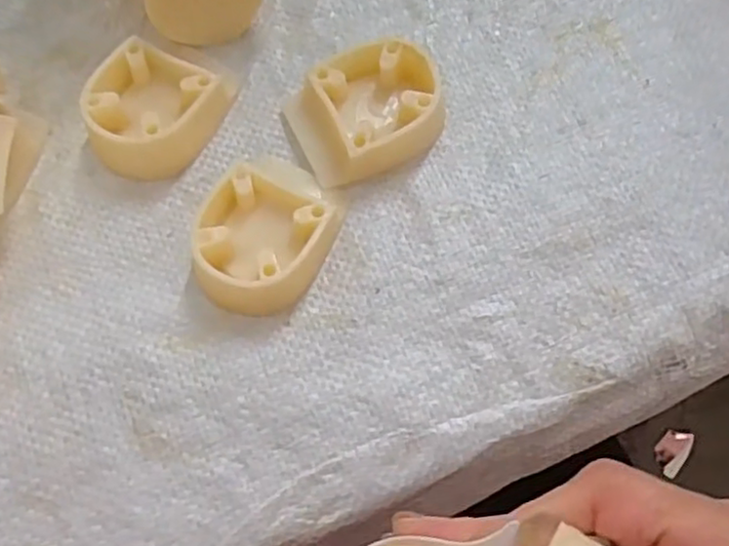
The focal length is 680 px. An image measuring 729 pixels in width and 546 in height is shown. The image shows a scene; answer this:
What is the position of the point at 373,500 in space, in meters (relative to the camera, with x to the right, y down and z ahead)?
(0.003, 0.081, 0.242)

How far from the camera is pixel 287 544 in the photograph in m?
0.240

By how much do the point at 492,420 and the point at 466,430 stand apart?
10 millimetres

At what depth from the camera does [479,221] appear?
273 millimetres

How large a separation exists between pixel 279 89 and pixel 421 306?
114mm

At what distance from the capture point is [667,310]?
0.260 meters

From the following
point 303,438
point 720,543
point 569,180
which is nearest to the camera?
point 720,543

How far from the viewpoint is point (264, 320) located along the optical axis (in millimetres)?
262

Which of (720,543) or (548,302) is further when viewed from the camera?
(548,302)

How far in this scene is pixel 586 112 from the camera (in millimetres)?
288

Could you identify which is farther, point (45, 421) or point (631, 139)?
point (631, 139)

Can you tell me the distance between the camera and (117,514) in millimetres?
241

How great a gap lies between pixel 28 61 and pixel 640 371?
28.7cm

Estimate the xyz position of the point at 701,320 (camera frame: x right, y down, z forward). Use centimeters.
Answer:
(12.9, 1.8, 25.8)

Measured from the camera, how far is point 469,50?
0.300 meters

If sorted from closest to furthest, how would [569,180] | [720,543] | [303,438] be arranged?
[720,543]
[303,438]
[569,180]

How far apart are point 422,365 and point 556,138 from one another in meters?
0.113

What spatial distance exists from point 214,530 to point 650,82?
0.830 ft

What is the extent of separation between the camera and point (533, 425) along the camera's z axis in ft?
0.824

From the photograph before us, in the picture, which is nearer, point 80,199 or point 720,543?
point 720,543

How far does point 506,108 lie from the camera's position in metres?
0.290

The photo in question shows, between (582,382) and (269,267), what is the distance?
0.124 m

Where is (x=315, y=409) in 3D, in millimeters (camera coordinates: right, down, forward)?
(-18, 50, 251)
